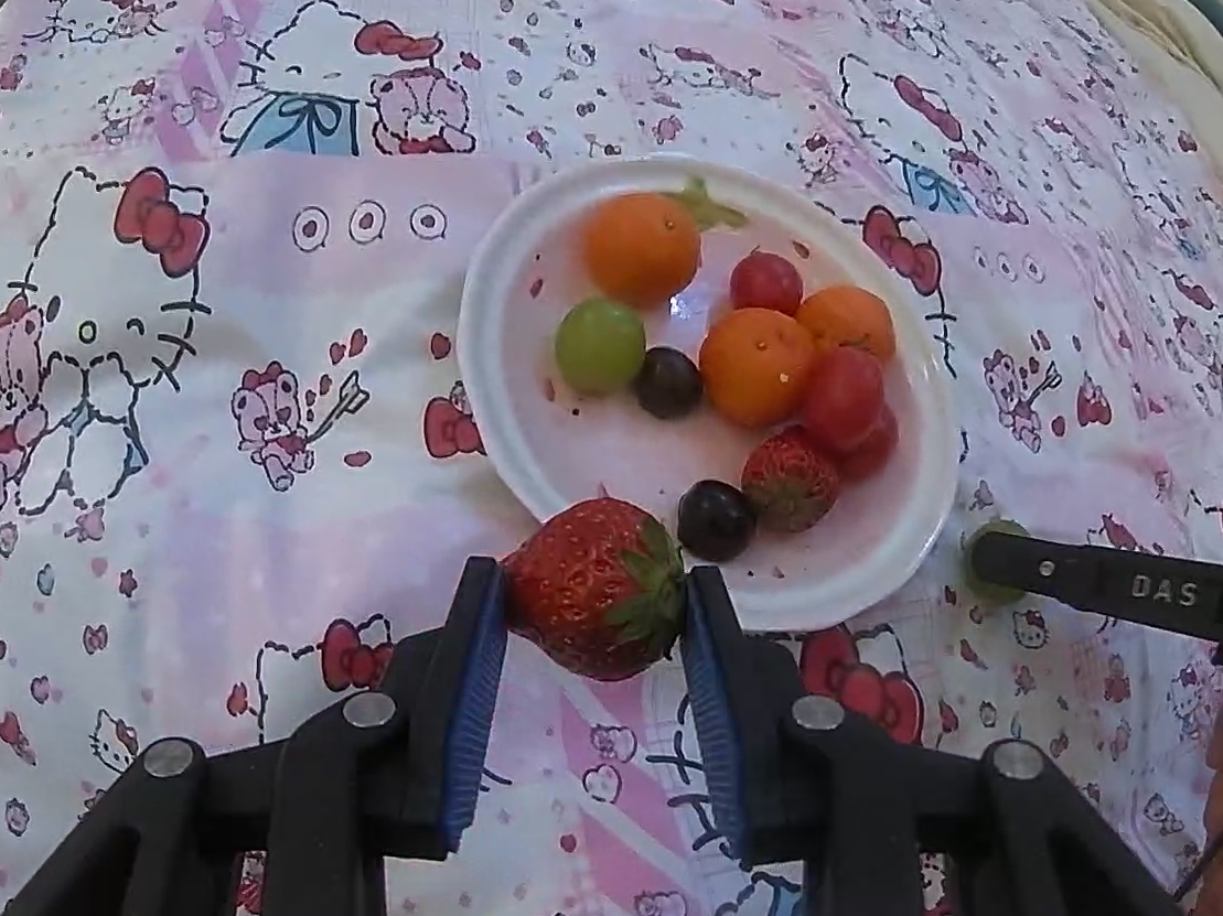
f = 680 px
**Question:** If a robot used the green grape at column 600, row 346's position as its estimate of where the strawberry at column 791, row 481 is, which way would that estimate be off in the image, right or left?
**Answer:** left

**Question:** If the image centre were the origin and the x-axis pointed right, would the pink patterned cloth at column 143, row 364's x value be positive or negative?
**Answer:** negative

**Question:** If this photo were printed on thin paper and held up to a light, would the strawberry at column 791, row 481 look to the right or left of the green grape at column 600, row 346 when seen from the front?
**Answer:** right

